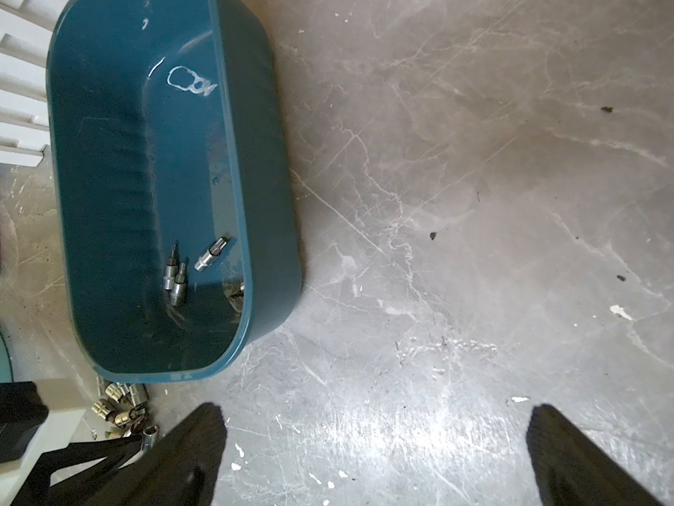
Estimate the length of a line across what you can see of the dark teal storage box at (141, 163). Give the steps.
True size ≈ 16.8 cm
Edge pixels: (55, 175), (283, 146)
Size in the image = √((283 − 55)² + (175 − 146)²) = 230 px
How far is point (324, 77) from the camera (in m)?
0.231
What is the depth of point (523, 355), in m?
0.184
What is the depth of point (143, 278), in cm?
27.3
